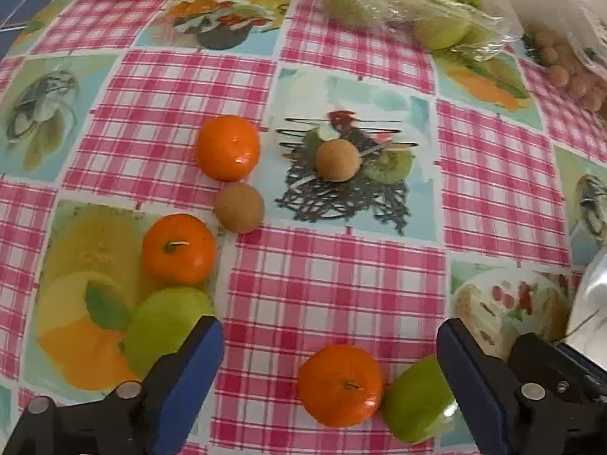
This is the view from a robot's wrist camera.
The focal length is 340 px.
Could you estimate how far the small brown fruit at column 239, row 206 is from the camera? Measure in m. That's 0.168 m.
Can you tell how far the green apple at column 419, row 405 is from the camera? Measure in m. About 0.139 m.
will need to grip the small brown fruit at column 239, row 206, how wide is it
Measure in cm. I'd estimate 2.6 cm.
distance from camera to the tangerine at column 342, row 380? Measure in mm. The depth is 136 mm.
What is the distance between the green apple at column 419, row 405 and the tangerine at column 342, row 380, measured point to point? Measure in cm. Around 4.0 cm, point to point.
